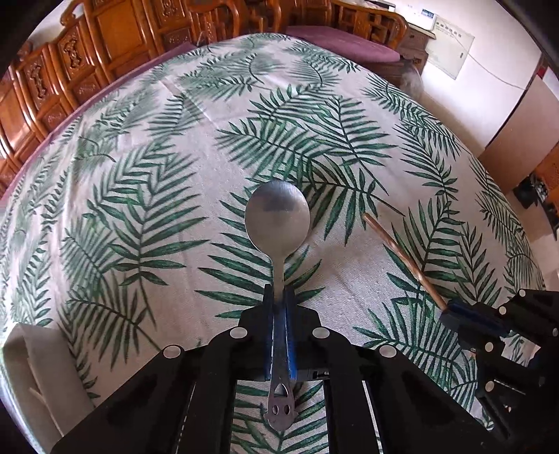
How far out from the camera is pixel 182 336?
0.12 metres

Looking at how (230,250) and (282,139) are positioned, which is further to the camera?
(282,139)

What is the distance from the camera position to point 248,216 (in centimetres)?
13.9

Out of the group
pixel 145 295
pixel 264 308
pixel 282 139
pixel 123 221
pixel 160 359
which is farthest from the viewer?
pixel 282 139

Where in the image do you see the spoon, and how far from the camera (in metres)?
(277, 216), 0.140 metres

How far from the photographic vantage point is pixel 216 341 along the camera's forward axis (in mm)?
75

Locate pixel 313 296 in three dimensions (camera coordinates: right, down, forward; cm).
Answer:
(2.2, 3.7, 13.2)

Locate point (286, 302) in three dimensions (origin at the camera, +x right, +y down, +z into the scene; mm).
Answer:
(3, 32, 103)

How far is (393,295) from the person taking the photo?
132mm

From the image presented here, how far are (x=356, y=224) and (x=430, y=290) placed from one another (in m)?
0.08

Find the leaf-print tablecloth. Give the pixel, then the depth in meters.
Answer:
(140, 216), 0.154 meters

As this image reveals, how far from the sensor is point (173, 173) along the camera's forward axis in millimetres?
170

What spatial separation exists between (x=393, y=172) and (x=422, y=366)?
168 mm

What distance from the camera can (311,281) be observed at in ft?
0.45

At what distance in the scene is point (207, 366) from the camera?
6.2cm

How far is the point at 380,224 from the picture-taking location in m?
0.15

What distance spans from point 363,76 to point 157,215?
1.165ft

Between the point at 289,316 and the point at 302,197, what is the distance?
0.08 meters

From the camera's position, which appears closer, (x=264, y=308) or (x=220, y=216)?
(x=264, y=308)
